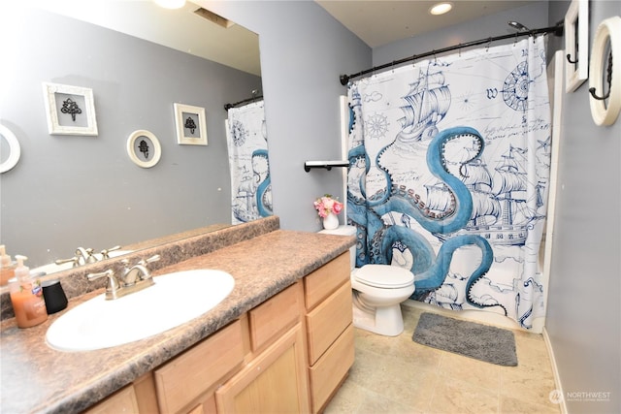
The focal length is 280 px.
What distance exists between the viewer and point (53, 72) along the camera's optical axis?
36.0 inches

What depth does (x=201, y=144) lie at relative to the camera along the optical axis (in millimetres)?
1364

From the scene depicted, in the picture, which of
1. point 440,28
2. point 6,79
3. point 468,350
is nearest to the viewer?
point 6,79

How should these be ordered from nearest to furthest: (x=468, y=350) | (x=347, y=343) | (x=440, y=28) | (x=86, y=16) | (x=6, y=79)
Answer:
(x=6, y=79) → (x=86, y=16) → (x=347, y=343) → (x=468, y=350) → (x=440, y=28)

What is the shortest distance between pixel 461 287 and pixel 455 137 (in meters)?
1.10

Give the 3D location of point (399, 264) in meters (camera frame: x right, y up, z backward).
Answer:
(0.72, -0.47, -2.31)

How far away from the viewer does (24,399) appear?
0.49m

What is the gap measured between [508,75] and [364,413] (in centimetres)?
215

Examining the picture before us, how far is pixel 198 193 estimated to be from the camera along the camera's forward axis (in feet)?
4.45

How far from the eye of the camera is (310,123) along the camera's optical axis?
2.05 m

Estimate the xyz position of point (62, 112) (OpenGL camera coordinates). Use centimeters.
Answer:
(-82, 31, -93)

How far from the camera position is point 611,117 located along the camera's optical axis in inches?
35.2

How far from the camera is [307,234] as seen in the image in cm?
161

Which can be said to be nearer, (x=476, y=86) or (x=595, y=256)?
(x=595, y=256)

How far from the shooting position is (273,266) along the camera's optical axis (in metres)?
1.10

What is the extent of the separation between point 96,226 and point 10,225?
0.22 m

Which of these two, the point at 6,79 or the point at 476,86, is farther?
the point at 476,86

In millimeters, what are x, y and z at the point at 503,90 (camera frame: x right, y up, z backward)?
(1240, 750, -1823)

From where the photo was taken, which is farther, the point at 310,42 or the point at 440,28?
the point at 440,28

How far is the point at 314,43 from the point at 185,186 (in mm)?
1454

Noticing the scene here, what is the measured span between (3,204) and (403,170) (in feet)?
6.96

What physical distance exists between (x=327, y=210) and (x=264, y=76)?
998mm

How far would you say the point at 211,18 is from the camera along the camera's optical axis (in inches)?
54.2
